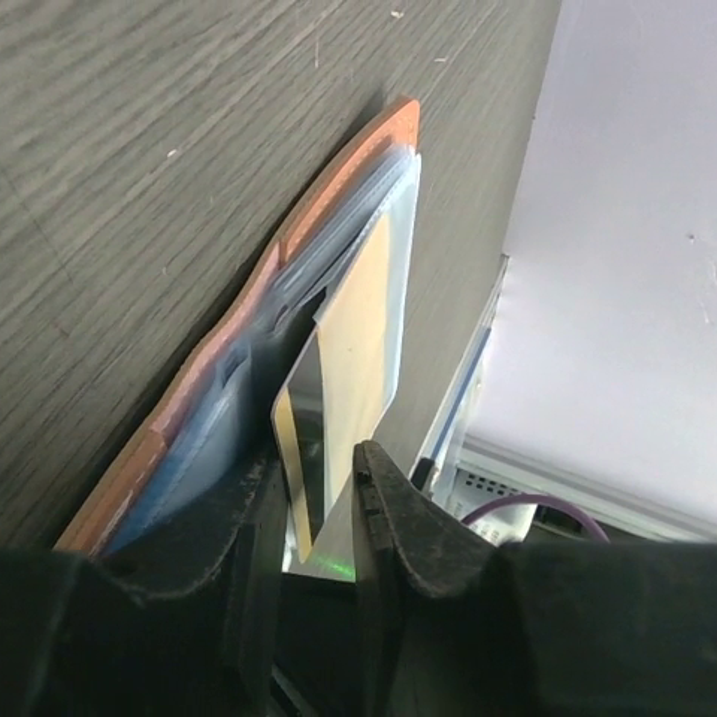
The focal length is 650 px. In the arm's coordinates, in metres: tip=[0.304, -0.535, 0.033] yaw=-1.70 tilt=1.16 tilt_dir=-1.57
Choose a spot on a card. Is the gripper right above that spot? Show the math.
Card: at (348, 360)
Where the gripper would land: (313, 440)
Offset right in the image ≈ 0.017 m
Offset up in the image ≈ 0.011 m
Image right, in the arm's axes = (cos(yaw), sin(yaw)) = (cos(-1.70), sin(-1.70)) = (-0.129, -0.992)
Image up, in the arm's axes = (-sin(yaw), cos(yaw)) = (0.992, -0.129)
Move = offset right × image right + offset up × image up = 0.017 × (-0.129, -0.992) + 0.011 × (0.992, -0.129) = (0.009, -0.018) m
Goal = tip + move = (0.304, -0.535) + (0.009, -0.018) = (0.313, -0.553) m
Distance to move = √(0.009² + (-0.018)²) = 0.02012 m
Lined up (within 0.02 m)? 0.02012 ≥ 0.02, so no
